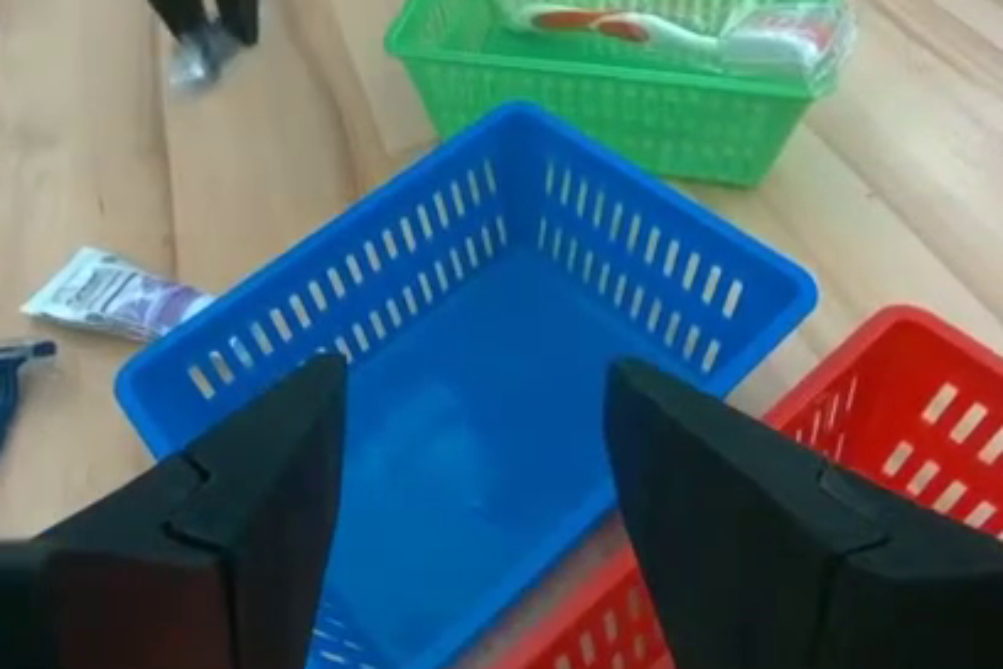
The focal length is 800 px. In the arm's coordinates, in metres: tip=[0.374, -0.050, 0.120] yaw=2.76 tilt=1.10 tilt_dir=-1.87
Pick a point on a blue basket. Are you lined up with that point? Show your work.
Blue basket: pixel (524, 264)
Going straight down, the gripper lands at: (537, 654)
Gap right in the image ≈ 0.009 m
Gap up in the image ≈ 0.126 m
Image right, in the arm's axes = (cos(yaw), sin(yaw)) = (cos(2.76), sin(2.76)) = (-0.928, 0.372)
Image up, in the arm's axes = (-sin(yaw), cos(yaw)) = (-0.372, -0.928)
Move = gap right · image right + gap up · image up = 0.009 · (-0.928, 0.372) + 0.126 · (-0.372, -0.928) = (-0.055, -0.114) m
Goal = tip + move = (0.374, -0.050) + (-0.055, -0.114) = (0.319, -0.164) m
Distance to move = √((-0.055)² + (-0.114)²) = 0.127 m
Lined up (within 0.02 m)? 0.127 ≥ 0.02, so no
